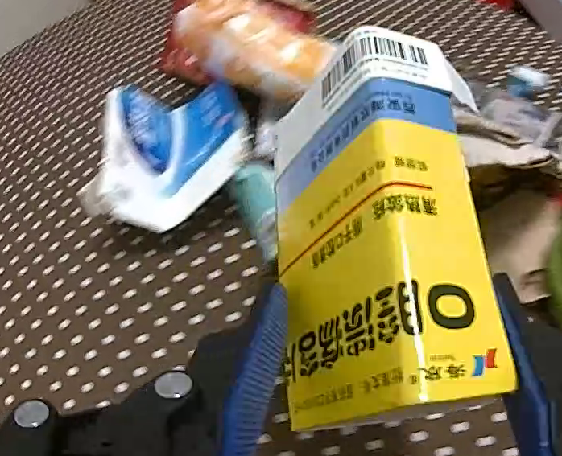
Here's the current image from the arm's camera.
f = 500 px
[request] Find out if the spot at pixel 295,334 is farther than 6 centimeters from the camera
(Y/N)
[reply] Y.
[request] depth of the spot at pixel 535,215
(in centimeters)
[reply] It's 20.6 centimeters away.
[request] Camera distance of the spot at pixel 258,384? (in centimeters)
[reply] It's roughly 9.0 centimeters from the lens.
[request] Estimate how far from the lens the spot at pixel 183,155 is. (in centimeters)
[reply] The camera is 27.6 centimeters from the spot at pixel 183,155.
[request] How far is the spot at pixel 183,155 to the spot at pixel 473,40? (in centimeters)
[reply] Around 24.7 centimeters.
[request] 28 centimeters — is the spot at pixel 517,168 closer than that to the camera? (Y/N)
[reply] Y.
